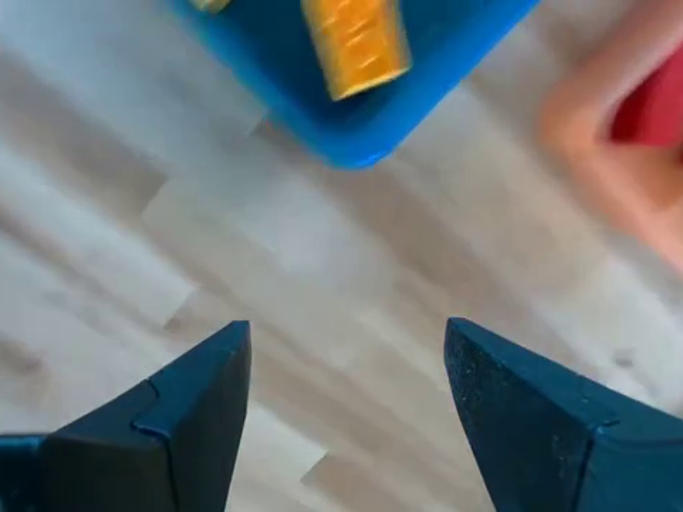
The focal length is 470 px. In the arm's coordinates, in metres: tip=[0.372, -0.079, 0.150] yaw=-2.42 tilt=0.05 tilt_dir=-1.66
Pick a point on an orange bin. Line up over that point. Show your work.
Orange bin: pixel (616, 186)
Spot straight below the gripper: (317, 201)
Gap right in the picture ≈ 0.169 m
Gap up in the picture ≈ 0.009 m
Picture right, in the arm's axes = (cos(yaw), sin(yaw)) = (cos(-2.42), sin(-2.42)) = (-0.751, -0.661)
Picture up, in the arm's axes = (-sin(yaw), cos(yaw)) = (0.661, -0.751)
Move = gap right × picture right + gap up × picture up = 0.169 × (-0.751, -0.661) + 0.009 × (0.661, -0.751) = (-0.121, -0.118) m
New position = tip + move = (0.372, -0.079) + (-0.121, -0.118) = (0.251, -0.197) m
Distance to move = √((-0.121)² + (-0.118)²) = 0.169 m
Lined up already (within 0.02 m)? 0.169 ≥ 0.02, so no
